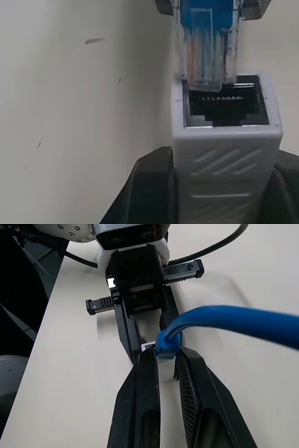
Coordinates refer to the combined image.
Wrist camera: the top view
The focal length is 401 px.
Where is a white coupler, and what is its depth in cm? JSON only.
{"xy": [224, 144], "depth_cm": 7.4}
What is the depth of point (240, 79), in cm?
7.9
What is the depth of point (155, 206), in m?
0.070
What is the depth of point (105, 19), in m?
0.154
